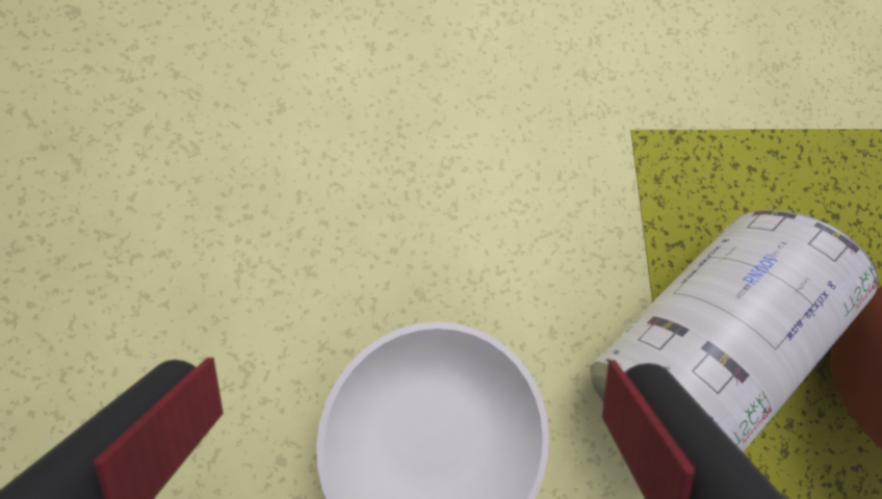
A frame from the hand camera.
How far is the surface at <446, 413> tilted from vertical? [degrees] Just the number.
90
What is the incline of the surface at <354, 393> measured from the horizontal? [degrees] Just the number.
51
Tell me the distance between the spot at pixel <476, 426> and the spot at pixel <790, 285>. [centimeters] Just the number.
15
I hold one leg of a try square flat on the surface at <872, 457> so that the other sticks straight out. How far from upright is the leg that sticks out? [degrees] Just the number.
0
